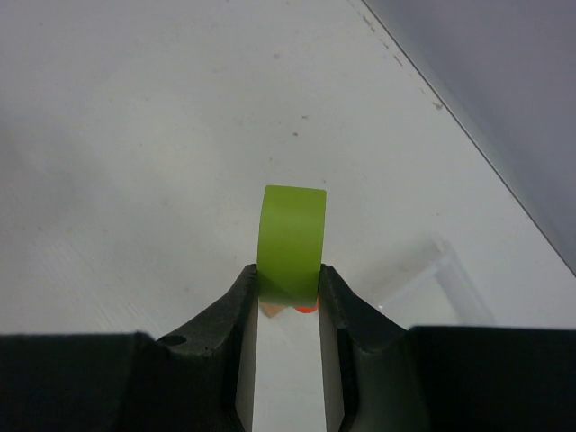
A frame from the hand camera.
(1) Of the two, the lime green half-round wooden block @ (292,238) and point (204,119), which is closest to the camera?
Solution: lime green half-round wooden block @ (292,238)
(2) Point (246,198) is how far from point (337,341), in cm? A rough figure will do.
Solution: 37
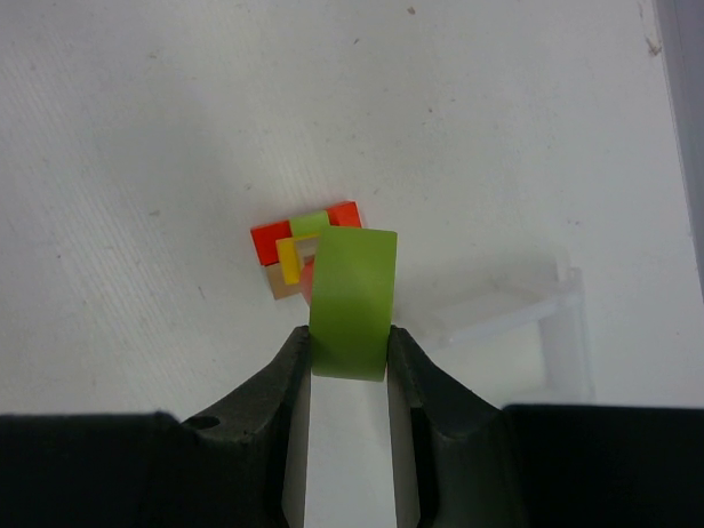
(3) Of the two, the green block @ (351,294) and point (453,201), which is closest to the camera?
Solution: green block @ (351,294)
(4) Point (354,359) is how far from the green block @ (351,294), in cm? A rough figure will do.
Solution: 2
